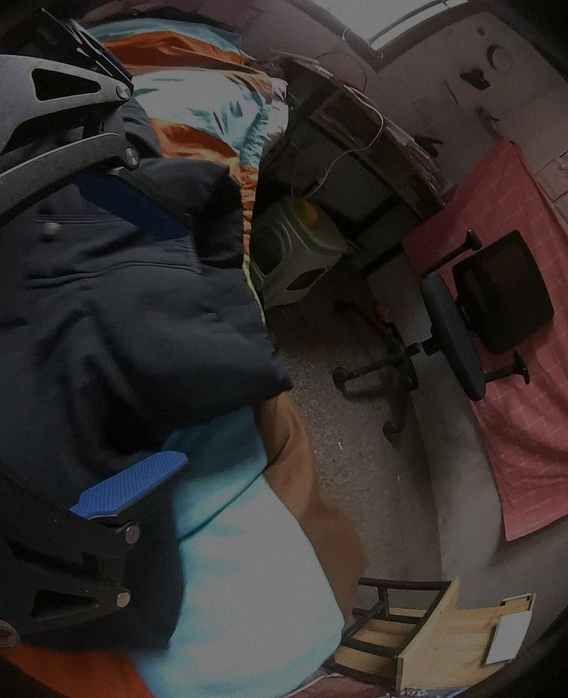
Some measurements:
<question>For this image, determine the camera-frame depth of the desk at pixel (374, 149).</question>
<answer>The camera is 0.687 m from the desk at pixel (374, 149).</answer>
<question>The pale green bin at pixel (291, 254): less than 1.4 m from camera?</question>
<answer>yes</answer>
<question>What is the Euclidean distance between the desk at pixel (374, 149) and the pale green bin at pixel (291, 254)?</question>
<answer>I get 0.513 m.</answer>
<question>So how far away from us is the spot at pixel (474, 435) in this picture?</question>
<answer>Looks like 1.041 m.</answer>
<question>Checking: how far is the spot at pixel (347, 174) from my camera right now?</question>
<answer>It's about 1.179 m away.</answer>
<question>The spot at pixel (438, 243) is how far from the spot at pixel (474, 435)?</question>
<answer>Roughly 1.036 m in a straight line.</answer>
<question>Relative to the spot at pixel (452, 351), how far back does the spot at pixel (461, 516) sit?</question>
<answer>0.268 m more distance.</answer>
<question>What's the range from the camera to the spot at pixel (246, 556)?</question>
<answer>Its depth is about 0.138 m.</answer>
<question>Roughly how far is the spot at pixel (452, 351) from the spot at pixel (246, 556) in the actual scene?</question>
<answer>0.865 m or so.</answer>
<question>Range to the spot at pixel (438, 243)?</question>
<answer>The depth is 1.128 m.</answer>
